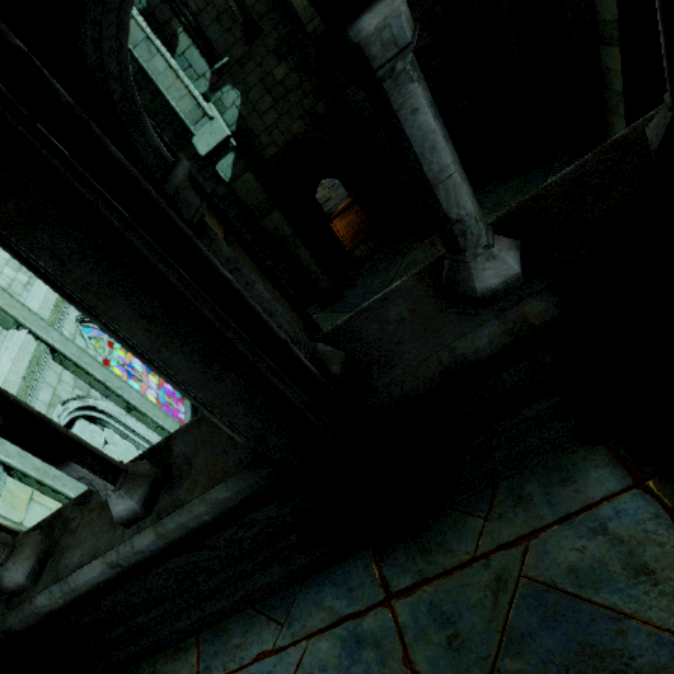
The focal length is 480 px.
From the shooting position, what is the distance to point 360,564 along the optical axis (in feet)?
9.15

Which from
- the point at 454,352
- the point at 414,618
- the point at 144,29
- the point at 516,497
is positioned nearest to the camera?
the point at 454,352

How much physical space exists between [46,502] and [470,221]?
8.63m

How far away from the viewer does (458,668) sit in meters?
2.20

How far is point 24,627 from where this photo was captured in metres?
2.64

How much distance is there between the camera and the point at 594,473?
8.27 ft

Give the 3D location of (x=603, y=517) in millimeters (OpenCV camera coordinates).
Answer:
(1237, 857, 2367)

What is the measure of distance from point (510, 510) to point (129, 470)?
2.09 m

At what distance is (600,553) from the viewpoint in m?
2.27

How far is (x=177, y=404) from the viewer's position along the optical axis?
1447cm

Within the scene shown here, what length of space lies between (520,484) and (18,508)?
312 inches

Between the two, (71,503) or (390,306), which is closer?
(390,306)

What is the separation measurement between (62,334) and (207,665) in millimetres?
9535

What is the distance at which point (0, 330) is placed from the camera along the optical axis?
9.35m

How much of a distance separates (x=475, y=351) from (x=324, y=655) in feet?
6.02

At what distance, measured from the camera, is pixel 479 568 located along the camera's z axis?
97.0 inches

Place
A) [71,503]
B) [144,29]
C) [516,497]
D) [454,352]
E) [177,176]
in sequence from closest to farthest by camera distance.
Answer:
[177,176] < [454,352] < [516,497] < [71,503] < [144,29]

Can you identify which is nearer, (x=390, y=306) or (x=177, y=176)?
(x=177, y=176)

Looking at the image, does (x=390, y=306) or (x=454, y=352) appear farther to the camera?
(x=390, y=306)

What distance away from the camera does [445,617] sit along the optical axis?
7.81 ft

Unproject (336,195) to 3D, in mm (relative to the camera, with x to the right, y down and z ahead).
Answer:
(-113, -5234, 18882)

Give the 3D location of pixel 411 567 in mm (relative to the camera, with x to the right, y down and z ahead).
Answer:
(408, 1277, 2632)

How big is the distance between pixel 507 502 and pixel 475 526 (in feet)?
0.69
